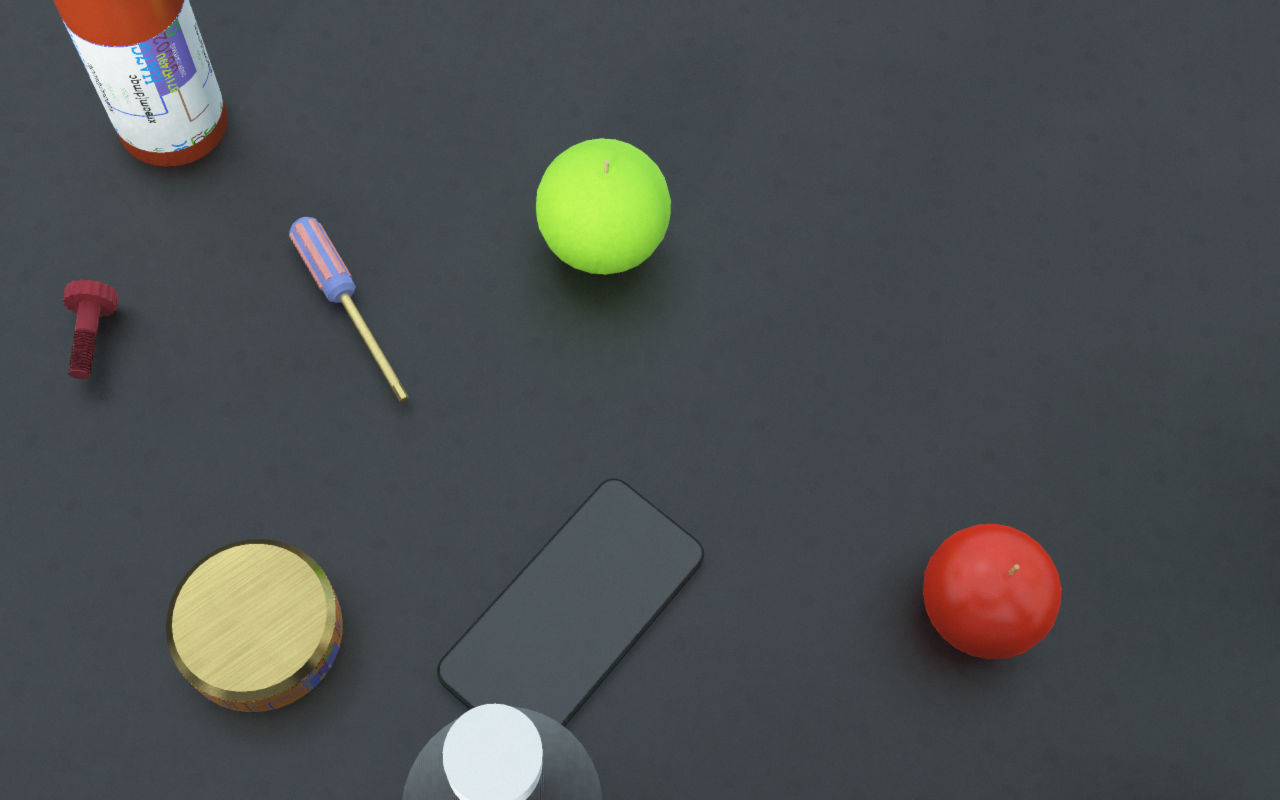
The actual distance between the phone at (574,607) and the spot at pixel (1133,361) is close to 37.4 centimetres.
The screwdriver at (337,285) is at a depth of 79.0 centimetres.
The spot at pixel (1125,728) appears at a camera distance of 73.1 centimetres.
The distance from the camera to the spot at pixel (103,62) is 74.8 centimetres.
Looking through the camera, the can at (254,625) is about 68.8 centimetres away.
The scene depth at the spot at pixel (314,607) is 69.4 centimetres.
